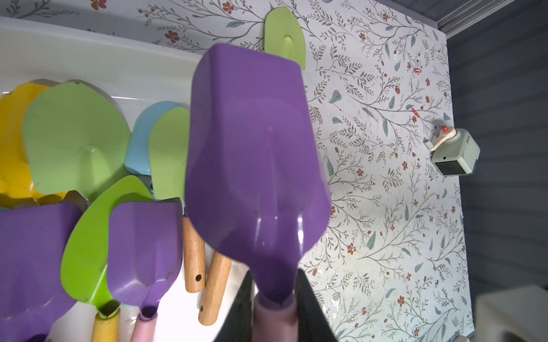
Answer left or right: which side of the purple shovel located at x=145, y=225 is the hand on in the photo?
right
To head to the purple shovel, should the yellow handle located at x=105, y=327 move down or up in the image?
up
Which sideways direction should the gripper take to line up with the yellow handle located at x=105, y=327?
left
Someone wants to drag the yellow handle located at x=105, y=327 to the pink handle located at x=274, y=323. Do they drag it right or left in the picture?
right
